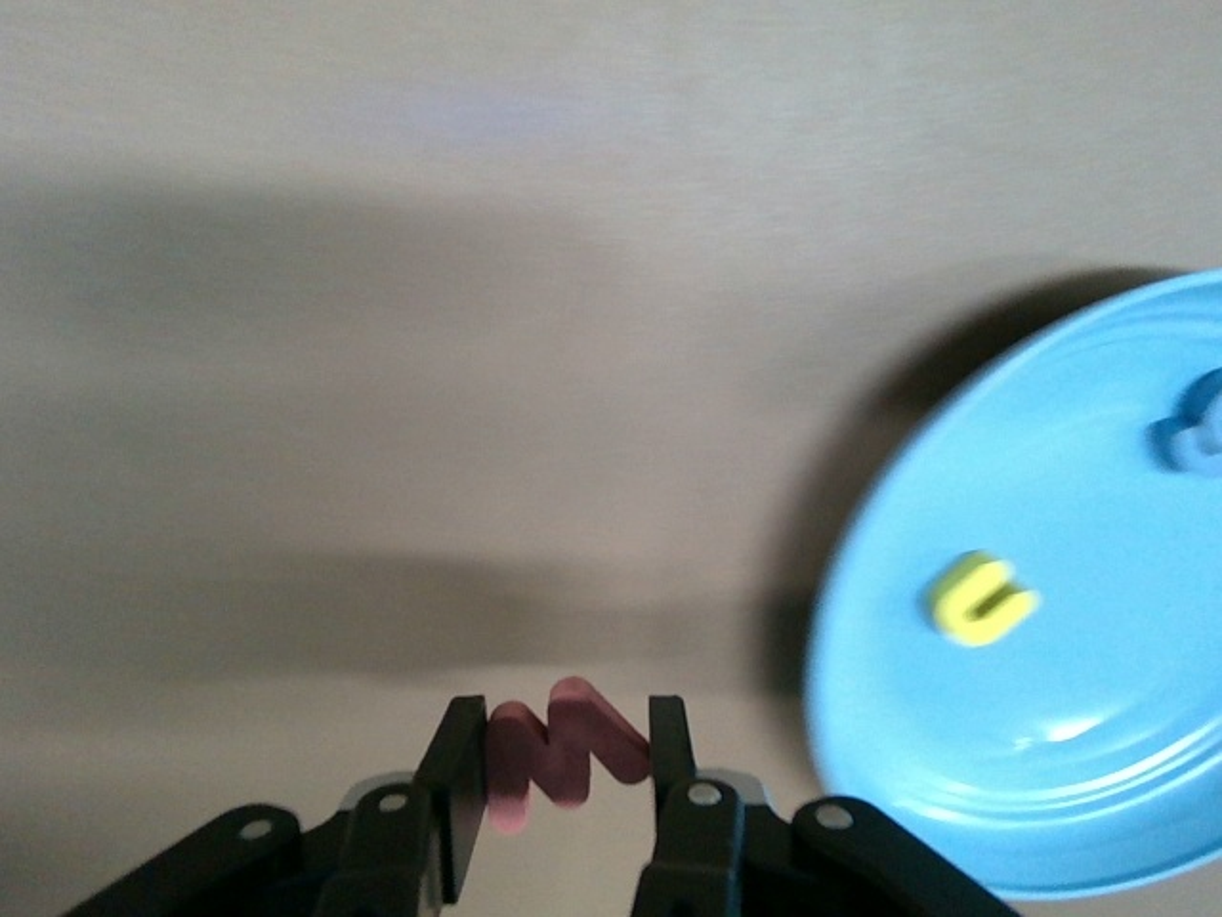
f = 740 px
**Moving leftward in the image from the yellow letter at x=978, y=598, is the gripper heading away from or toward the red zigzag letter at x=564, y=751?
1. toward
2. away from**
1

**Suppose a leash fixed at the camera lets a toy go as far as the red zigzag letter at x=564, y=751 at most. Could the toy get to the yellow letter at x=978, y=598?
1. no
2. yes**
1

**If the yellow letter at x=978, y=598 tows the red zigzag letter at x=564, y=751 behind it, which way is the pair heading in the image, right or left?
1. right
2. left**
1

